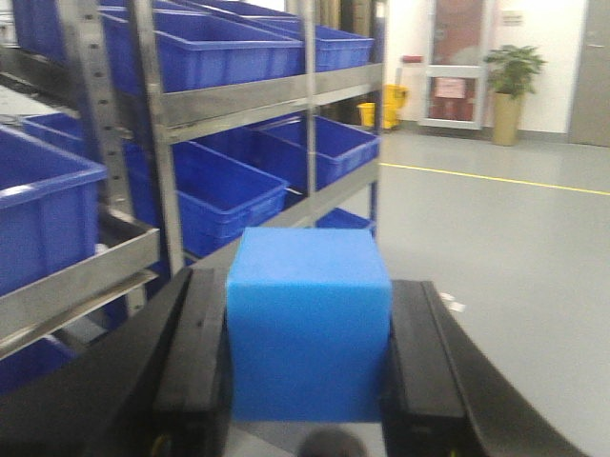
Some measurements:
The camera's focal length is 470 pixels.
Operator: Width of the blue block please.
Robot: 1.3 inches
